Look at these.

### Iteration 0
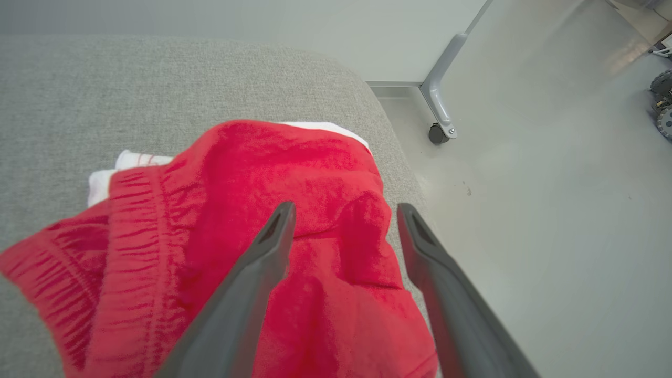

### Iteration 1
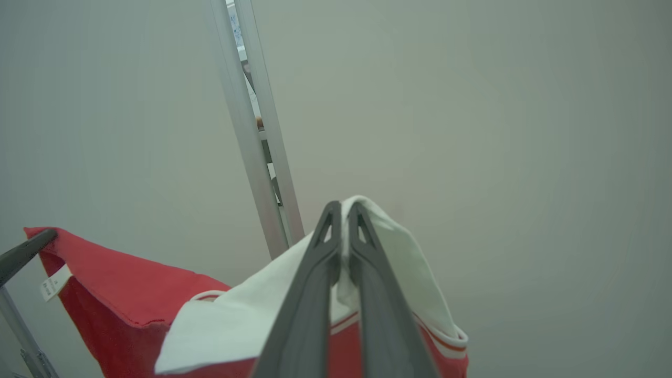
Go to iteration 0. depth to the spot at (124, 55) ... 197 mm
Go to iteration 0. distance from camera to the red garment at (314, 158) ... 148 mm
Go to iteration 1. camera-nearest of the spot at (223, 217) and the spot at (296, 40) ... the spot at (296, 40)
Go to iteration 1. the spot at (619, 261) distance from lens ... 408 mm
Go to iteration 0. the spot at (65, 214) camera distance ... 130 mm
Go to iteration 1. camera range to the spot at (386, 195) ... 463 mm
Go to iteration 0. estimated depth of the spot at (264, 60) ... 244 mm
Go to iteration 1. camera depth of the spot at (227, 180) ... 519 mm
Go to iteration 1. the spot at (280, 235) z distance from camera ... 530 mm
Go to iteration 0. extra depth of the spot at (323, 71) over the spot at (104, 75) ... 85 mm
